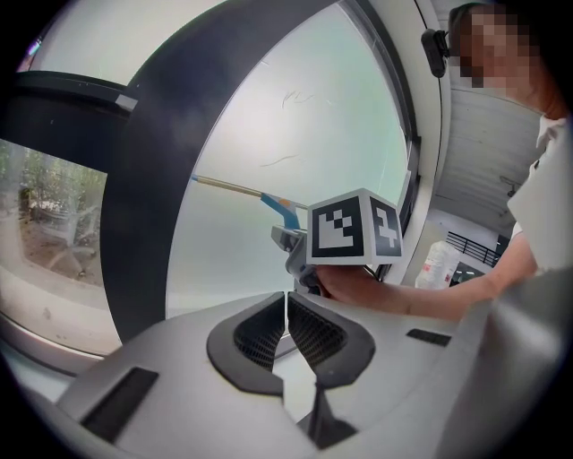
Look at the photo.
Compute the norm of the vector from pixel <368, 194> to pixel <249, 117>.
(1) 2.2 inches
(2) 4.6 inches
(3) 9.8 inches
Answer: (3)
What depth would a depth sensor at the camera report for pixel <368, 194>?
(1) 4.3 inches
(2) 8.7 inches
Answer: (1)
How long would a straight line from pixel <207, 311> to pixel <172, 295> be?
(1) 36.4 inches
(2) 67.5 inches
(3) 19.6 inches
(4) 10.6 inches
Answer: (4)
